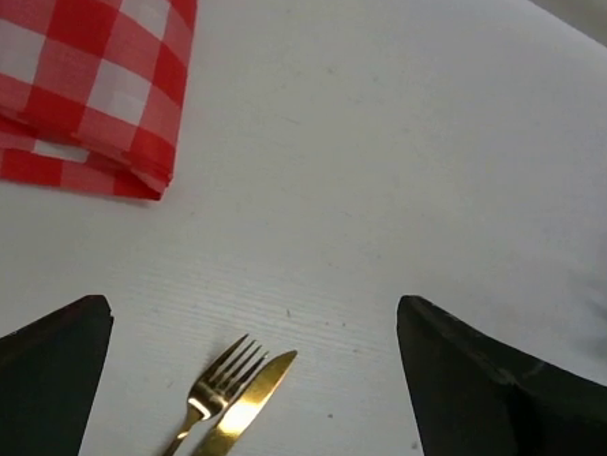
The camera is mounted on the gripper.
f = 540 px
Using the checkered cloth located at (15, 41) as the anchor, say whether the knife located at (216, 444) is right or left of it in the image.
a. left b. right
b.

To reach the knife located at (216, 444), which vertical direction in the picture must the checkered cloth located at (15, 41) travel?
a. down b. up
a.

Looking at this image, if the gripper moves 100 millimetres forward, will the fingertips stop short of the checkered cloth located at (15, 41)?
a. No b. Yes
b.

